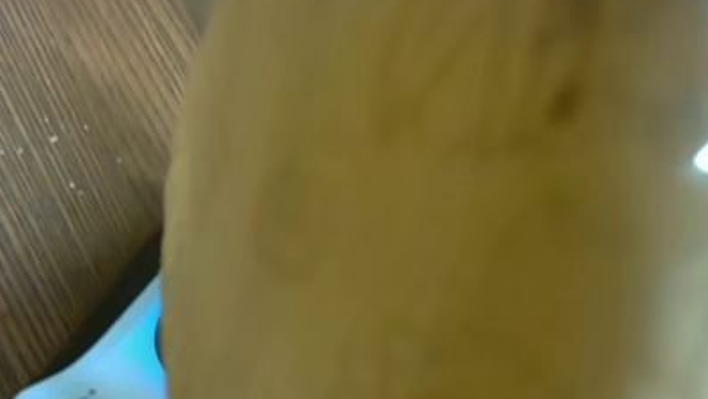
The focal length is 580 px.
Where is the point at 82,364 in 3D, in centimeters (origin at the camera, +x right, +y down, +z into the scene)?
(-8.4, 5.1, 17.1)

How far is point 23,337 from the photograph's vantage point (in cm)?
20.6

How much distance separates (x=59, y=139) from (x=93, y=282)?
0.06 meters

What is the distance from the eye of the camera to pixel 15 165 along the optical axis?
221 millimetres

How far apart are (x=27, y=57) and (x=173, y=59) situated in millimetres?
76

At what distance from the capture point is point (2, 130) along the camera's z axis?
222 millimetres

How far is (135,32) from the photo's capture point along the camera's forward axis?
11.24 inches

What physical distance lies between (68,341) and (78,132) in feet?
0.30

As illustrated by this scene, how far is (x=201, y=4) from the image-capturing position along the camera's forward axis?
0.33 metres

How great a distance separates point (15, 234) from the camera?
214 mm

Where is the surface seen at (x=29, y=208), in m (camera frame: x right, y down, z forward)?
(-0.129, 0.004, 0.221)

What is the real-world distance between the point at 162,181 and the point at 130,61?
6.3cm

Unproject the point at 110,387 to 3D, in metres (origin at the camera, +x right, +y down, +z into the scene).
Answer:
(-0.075, 0.058, 0.173)

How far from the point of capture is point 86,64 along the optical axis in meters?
0.26

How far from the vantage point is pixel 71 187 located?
0.777 ft

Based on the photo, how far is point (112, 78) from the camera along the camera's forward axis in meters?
0.27
